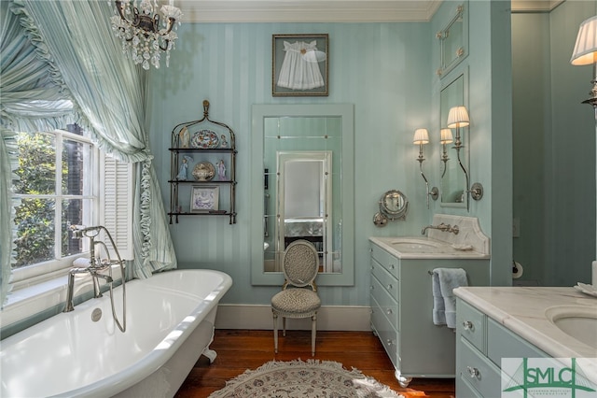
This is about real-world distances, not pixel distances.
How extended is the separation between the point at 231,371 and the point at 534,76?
326 cm

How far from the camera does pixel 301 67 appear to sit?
9.20ft

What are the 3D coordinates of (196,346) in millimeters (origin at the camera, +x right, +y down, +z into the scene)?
(-654, 941, 1827)

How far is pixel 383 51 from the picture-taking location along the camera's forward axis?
2.80 metres

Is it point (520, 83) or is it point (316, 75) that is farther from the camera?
point (316, 75)

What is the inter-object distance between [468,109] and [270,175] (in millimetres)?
1751

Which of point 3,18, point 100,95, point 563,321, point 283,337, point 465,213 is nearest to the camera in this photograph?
point 563,321

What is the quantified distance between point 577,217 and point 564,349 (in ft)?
6.23

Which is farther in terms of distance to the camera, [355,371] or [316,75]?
[316,75]

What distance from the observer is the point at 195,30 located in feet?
9.24

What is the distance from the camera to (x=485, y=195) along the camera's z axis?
1.94 meters

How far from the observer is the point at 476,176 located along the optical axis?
206cm

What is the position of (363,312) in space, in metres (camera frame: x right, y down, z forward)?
(0.63, 1.10, 2.78)

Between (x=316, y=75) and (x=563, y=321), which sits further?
(x=316, y=75)

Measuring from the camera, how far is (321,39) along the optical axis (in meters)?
2.80

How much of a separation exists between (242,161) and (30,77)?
163 cm

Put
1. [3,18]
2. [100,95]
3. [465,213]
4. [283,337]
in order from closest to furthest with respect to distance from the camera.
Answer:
[3,18], [100,95], [465,213], [283,337]

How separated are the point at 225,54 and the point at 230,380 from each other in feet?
9.27

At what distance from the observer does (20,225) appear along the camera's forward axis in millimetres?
1704

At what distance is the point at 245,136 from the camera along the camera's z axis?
2.82 meters

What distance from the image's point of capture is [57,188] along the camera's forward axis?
1.93m

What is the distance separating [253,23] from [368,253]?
253 centimetres

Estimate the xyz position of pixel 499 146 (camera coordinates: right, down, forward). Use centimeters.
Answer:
(132, -35, 187)
